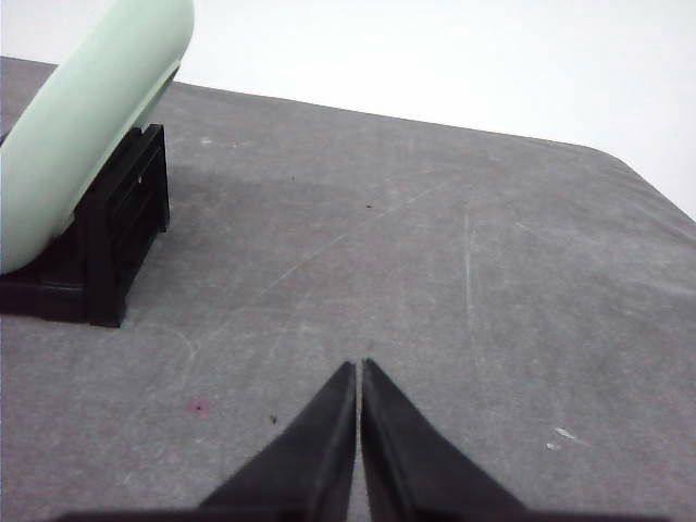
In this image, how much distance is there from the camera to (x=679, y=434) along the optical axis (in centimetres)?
28.2

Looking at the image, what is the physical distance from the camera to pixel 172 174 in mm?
442

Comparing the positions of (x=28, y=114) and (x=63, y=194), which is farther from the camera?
(x=63, y=194)

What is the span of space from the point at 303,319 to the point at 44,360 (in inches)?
5.51

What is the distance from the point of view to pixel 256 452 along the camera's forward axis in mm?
229

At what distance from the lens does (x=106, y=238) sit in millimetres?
249

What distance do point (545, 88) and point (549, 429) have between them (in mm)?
532

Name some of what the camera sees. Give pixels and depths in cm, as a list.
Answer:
- tabletop [435, 293]: 35.8 cm

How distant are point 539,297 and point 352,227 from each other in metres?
0.159

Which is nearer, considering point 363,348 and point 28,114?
point 28,114

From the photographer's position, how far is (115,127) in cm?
21.6

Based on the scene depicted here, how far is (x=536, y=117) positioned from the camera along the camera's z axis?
68.7 centimetres

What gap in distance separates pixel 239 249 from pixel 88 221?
13.0 cm

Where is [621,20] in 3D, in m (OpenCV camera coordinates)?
(0.332, -0.301, 0.619)

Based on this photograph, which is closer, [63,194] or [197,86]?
[63,194]

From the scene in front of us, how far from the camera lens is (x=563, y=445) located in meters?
0.262

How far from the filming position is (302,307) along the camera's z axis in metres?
0.321

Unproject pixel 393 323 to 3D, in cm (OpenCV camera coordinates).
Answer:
(2.3, 4.2, 32.2)
